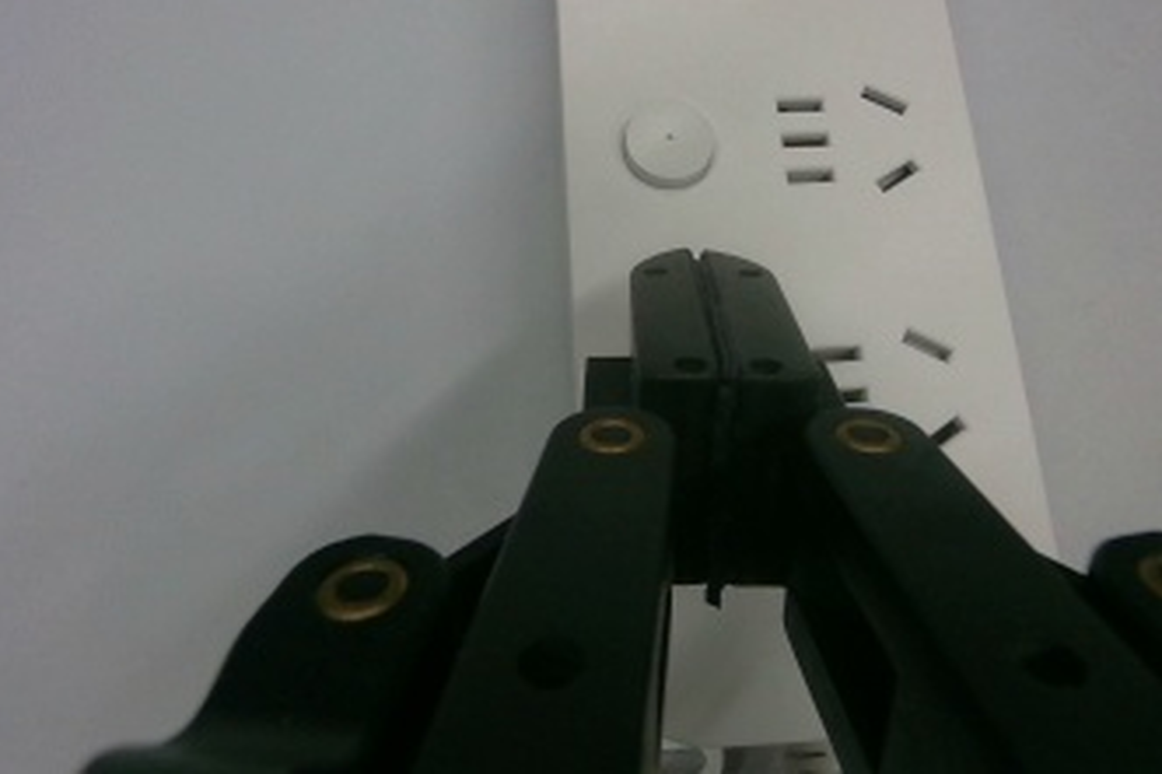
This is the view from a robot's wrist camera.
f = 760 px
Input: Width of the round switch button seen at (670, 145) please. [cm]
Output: 1.6 cm
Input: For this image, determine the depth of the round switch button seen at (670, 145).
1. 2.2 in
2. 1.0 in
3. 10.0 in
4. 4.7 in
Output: 4. 4.7 in
